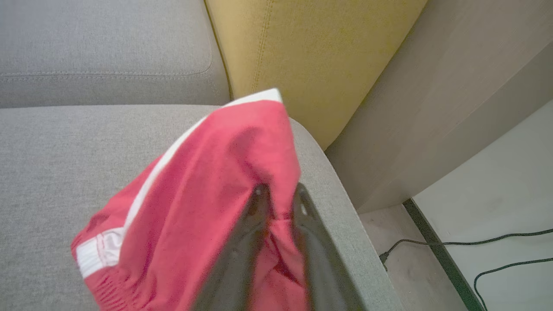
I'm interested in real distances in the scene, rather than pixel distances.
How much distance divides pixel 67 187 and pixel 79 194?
0.58 inches

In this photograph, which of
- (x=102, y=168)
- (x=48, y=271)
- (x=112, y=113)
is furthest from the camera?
(x=112, y=113)

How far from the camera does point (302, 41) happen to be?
0.345m

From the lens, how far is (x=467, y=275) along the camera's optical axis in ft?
2.145

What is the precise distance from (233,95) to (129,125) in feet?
0.870

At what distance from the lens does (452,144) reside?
17.40 inches

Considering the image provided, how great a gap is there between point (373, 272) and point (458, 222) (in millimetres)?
648

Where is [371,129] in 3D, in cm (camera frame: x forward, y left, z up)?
(53.2, -23.7, 10.7)

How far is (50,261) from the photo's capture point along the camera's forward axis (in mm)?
148

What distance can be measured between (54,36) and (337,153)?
2.235ft

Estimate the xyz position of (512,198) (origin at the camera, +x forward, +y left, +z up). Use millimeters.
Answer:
(529, -619, -69)

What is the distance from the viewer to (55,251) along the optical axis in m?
0.152

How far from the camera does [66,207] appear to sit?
173 millimetres

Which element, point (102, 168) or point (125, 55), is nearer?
point (102, 168)

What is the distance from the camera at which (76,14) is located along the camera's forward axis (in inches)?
14.74

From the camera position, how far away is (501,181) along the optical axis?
21.38 inches

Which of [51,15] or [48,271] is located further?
[51,15]

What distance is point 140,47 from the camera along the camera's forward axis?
14.82 inches

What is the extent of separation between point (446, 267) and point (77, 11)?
119.0 cm

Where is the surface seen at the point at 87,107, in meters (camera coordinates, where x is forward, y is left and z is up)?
(0.259, 0.237, 0.082)

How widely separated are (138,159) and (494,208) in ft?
2.733

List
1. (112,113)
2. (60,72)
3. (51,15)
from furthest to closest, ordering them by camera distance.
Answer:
(51,15)
(60,72)
(112,113)

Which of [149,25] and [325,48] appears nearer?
[325,48]
